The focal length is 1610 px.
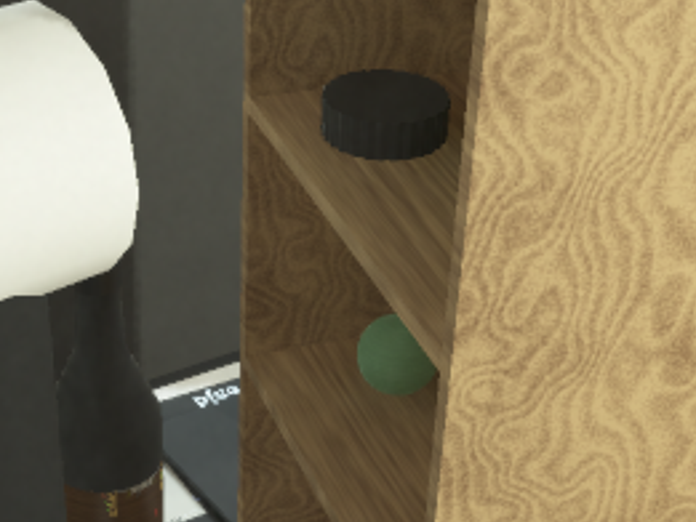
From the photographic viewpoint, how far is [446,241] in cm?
68.0

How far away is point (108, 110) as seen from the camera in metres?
0.578

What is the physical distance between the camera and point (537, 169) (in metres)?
0.568

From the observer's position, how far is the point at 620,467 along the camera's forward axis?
25.93 inches

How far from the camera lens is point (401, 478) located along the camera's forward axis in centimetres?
78.5

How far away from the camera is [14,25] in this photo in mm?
582
